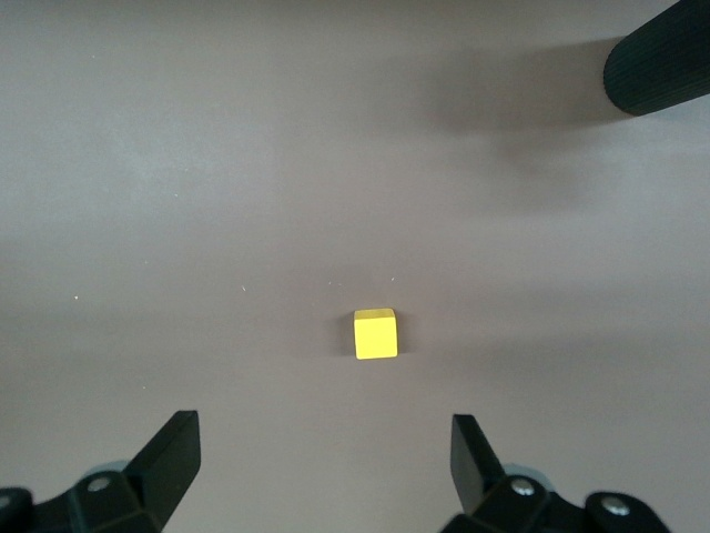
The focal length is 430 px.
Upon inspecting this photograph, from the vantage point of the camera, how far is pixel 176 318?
0.561 meters

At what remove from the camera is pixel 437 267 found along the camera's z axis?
54.6 centimetres

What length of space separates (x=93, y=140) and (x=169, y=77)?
124mm

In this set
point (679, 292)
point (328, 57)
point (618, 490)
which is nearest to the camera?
point (328, 57)

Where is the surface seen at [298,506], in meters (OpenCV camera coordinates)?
(-0.082, 0.334, 0.598)

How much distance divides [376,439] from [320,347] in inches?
5.90

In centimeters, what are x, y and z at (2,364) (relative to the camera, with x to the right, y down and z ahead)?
(-47.9, 13.0, 57.4)

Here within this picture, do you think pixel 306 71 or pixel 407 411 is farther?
pixel 407 411

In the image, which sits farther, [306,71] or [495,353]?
[495,353]

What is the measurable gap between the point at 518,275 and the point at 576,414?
20.7cm

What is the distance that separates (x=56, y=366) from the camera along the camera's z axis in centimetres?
57.4

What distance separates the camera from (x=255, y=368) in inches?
22.41

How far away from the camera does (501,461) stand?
582 mm

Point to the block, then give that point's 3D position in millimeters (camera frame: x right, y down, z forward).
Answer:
(375, 332), at (21, 76, 506)

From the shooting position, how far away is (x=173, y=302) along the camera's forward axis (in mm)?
558

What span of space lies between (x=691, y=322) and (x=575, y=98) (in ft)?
1.067

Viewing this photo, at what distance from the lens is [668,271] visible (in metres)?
0.541

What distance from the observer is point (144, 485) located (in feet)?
0.371
